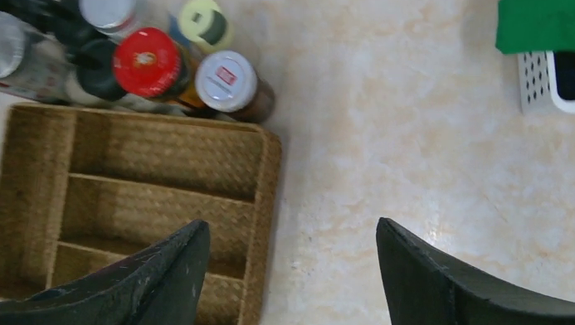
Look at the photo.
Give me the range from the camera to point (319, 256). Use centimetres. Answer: It's about 43.1 centimetres away.
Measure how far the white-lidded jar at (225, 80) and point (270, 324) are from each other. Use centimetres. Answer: It's about 29.5 centimetres.
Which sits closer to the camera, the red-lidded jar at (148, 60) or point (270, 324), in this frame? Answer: The red-lidded jar at (148, 60) is closer.
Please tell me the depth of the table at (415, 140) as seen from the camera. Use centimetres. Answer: Roughly 41.7 centimetres from the viewpoint.
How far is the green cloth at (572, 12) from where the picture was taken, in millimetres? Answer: 299 millimetres.
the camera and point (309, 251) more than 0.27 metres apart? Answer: yes
